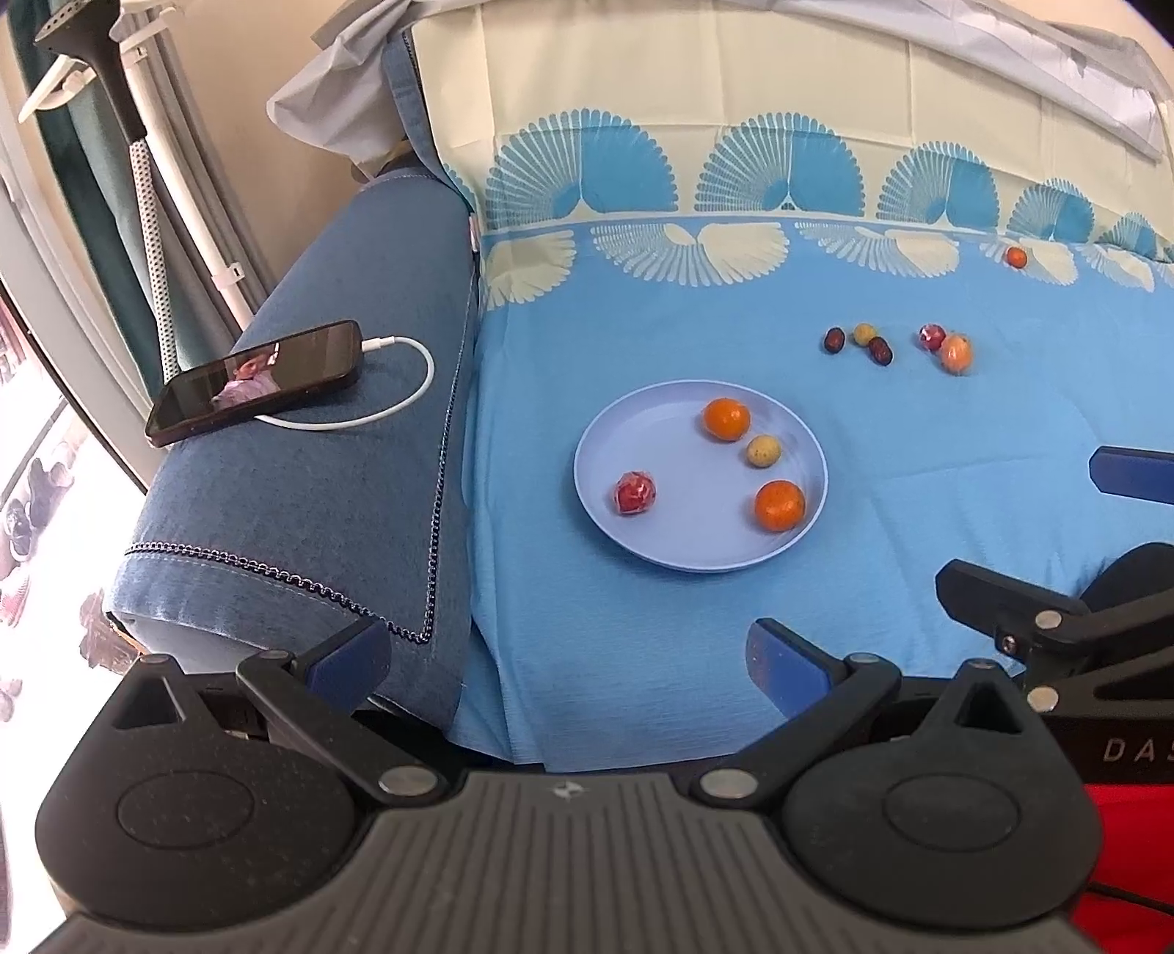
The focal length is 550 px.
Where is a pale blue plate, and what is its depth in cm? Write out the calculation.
Position in the image: (608, 470)
Edge pixels: (574, 477), (828, 477)
Apparent span = 828 - 574 = 254 px
True span: about 20.1 cm
Distance from the camera = focal length * true span / apparent span = 550 * 20.1 / 254 = 43.5 cm
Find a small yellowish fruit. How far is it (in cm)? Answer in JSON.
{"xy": [762, 450], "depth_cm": 41.8}
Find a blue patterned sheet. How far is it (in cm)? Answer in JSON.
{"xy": [660, 660], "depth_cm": 34.2}
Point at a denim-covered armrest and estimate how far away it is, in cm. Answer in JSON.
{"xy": [315, 470], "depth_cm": 29.3}
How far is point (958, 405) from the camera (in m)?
0.447
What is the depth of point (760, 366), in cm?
52.2
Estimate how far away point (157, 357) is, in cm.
72.2
